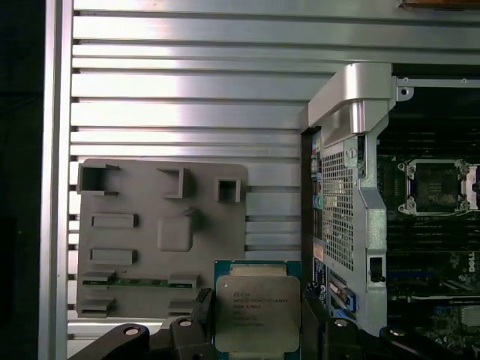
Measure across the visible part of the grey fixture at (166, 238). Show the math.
True size ~ 21.7 cm
Edge pixels: (80, 237), (244, 239)
Size in pixels = sqrt((244 - 80)**2 + (239 - 237)**2) = 164 px
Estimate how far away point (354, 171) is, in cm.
26.0
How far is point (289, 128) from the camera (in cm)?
40.7
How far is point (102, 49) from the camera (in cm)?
40.3
